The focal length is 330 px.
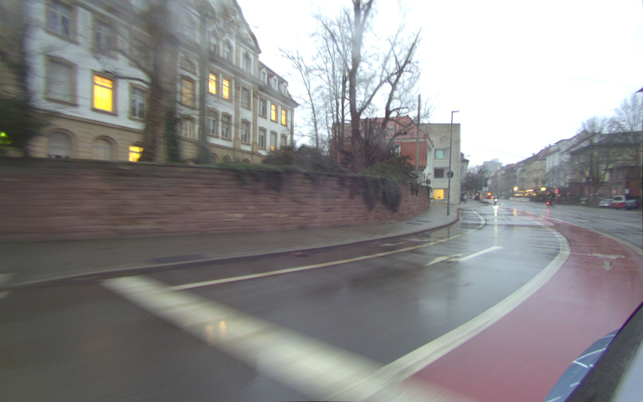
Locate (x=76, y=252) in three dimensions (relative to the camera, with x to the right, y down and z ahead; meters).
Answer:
(-5.92, 1.31, 8.17)

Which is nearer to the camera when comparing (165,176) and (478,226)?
(165,176)

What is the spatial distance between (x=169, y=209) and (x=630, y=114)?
5861 centimetres

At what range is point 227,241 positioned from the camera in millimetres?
10394

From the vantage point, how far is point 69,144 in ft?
78.2

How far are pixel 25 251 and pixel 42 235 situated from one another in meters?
1.93

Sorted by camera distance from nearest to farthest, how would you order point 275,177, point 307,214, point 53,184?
1. point 53,184
2. point 275,177
3. point 307,214

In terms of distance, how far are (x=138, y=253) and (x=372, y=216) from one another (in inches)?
471

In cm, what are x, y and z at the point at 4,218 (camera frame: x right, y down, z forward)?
(-884, 58, 939)

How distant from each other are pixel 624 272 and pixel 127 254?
10993mm

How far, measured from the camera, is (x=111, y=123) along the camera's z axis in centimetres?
2602

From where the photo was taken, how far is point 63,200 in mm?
9871

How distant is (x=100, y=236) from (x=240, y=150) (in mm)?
30611

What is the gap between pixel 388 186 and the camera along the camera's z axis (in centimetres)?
1844

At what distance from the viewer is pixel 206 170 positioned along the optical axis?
459 inches

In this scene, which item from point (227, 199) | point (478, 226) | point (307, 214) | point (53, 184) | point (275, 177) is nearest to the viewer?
point (53, 184)

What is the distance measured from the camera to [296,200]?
13796 mm

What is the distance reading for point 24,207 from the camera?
31.3 feet

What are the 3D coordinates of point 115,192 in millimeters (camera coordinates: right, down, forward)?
(-6325, -133, 10405)

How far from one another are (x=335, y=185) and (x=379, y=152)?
38.6ft

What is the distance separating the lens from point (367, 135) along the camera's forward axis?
29.9 meters
